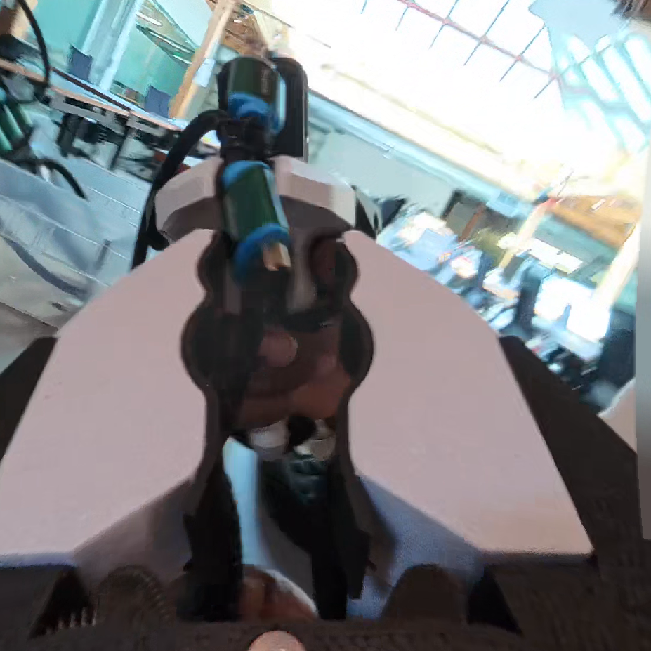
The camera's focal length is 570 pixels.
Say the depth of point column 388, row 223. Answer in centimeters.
approximately 258.6 cm
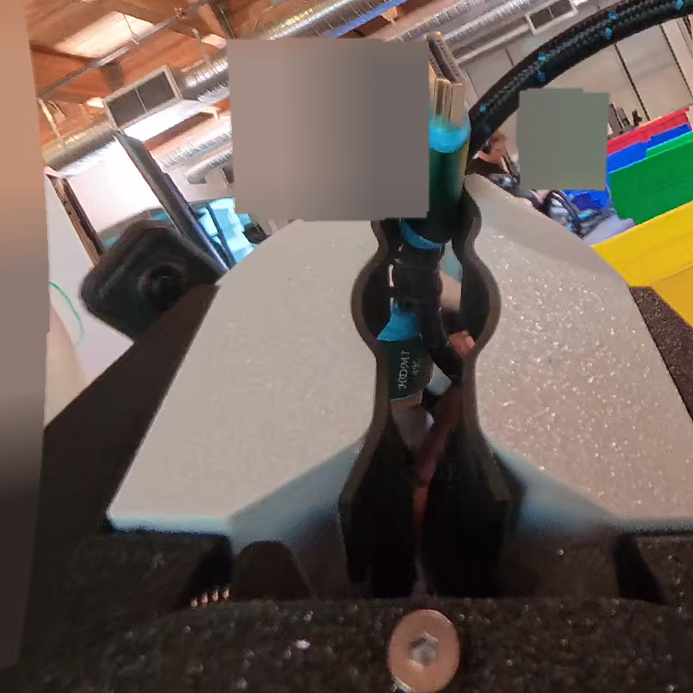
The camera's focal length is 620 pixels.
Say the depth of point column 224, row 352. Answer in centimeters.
approximately 8.8 cm
